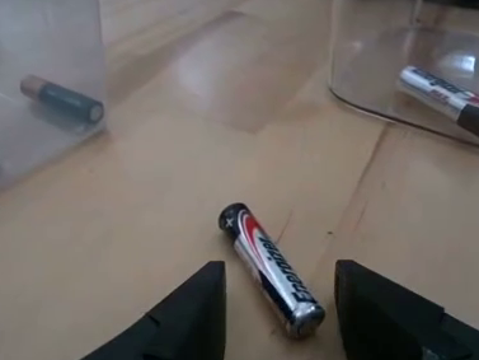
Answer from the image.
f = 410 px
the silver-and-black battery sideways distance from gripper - Left by 1 mm
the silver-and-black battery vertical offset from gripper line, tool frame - Up by 2 mm
